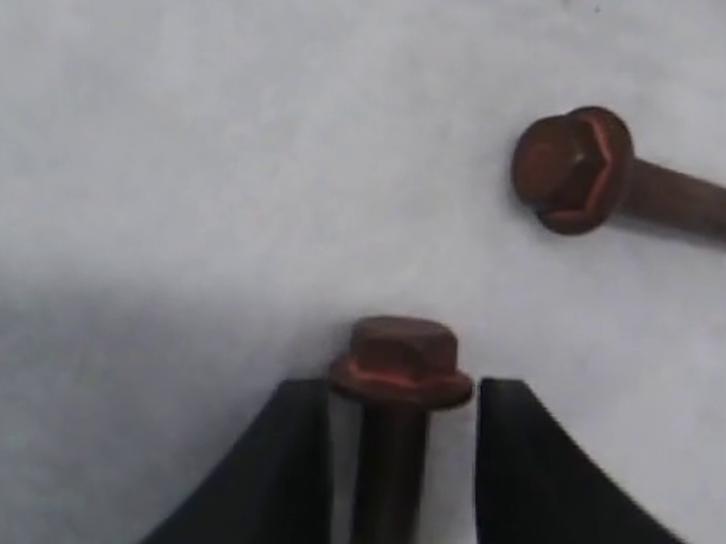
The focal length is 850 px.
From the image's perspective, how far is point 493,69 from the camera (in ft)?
0.417

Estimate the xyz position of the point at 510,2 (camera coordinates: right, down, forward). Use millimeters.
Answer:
(22, -41, 127)

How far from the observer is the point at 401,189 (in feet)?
0.403

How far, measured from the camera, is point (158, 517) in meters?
0.114

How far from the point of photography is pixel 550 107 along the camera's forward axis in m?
0.132

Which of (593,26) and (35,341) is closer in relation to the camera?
(35,341)

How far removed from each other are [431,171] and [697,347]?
0.063 m

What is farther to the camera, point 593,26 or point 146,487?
point 593,26

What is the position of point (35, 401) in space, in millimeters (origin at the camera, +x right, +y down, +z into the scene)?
(-39, 15, 106)

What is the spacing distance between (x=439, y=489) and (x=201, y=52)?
7.3 cm

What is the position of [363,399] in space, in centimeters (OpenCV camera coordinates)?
(0.0, 1.6, 10.8)

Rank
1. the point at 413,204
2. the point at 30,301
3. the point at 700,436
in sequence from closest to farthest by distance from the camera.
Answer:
the point at 30,301
the point at 413,204
the point at 700,436

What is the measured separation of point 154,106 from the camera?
107 mm

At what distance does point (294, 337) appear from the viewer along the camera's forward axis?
11.9 centimetres

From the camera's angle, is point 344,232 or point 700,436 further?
point 700,436

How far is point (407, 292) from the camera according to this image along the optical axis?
0.411 feet

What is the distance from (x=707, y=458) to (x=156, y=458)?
99 millimetres

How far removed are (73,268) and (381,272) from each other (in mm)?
42

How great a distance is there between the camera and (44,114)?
10.2 centimetres

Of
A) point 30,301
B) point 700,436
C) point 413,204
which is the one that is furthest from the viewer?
point 700,436

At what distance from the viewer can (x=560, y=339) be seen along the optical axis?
0.454 ft

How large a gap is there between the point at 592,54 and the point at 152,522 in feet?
0.311
